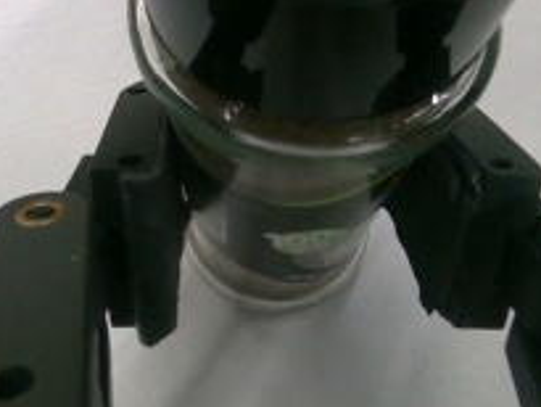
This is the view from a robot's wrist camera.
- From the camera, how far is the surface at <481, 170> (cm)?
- ~6.3 centimeters
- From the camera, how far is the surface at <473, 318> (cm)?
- ~6.8 centimeters
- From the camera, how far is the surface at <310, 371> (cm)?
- ~12.4 centimeters
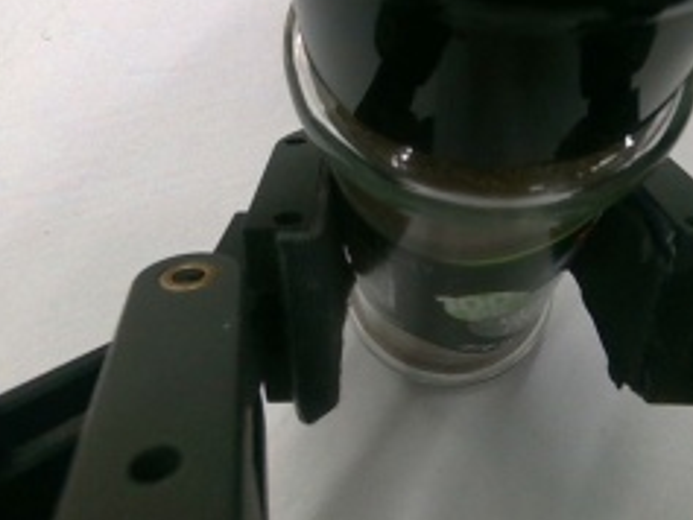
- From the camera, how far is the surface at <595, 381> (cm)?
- ~12.3 centimeters
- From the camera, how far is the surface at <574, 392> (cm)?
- ~12.3 centimeters
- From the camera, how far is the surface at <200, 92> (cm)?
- ~16.2 centimeters
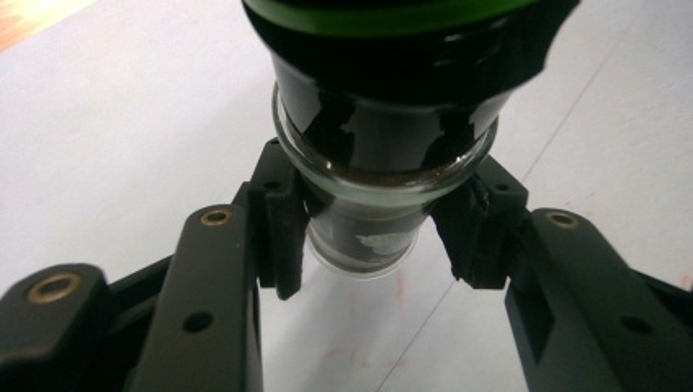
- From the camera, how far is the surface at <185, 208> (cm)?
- ~18.1 centimeters
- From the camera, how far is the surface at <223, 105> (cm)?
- ~20.9 centimeters
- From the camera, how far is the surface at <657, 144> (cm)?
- ~20.7 centimeters
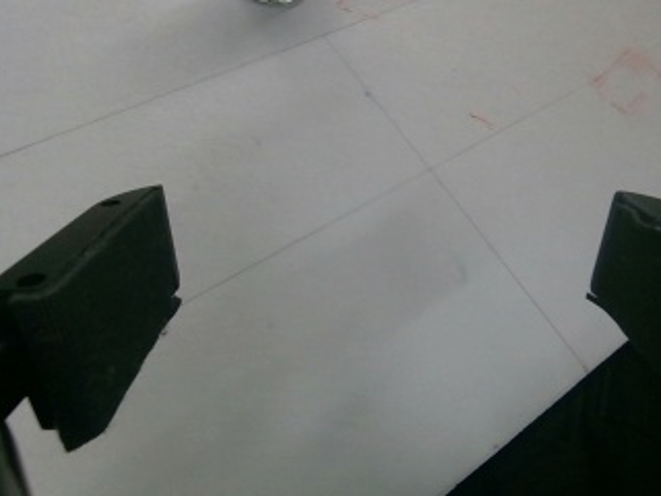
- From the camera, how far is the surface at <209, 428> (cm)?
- ~15.5 centimeters
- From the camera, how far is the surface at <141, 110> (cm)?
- ~20.3 centimeters
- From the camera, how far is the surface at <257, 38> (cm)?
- ~22.6 centimeters
